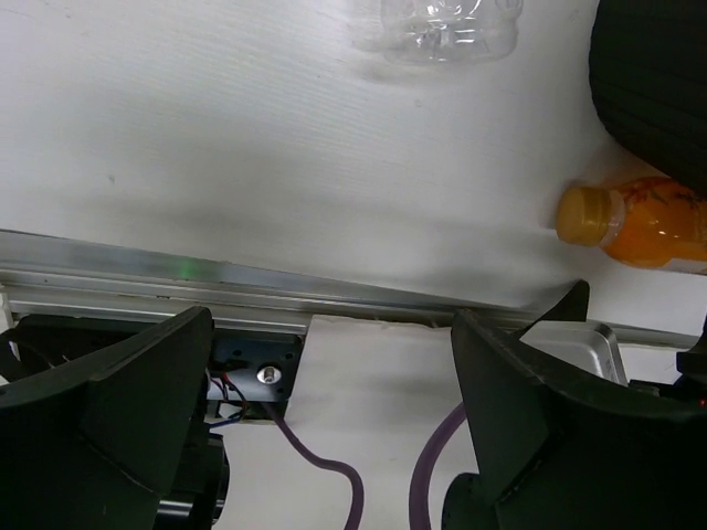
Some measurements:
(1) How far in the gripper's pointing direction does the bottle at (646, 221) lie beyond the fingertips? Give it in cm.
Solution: Around 11.5 cm
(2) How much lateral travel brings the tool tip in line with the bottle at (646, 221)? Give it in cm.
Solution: 19.5 cm right
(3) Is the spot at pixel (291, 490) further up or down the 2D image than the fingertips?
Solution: Down
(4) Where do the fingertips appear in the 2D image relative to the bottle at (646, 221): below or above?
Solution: Below
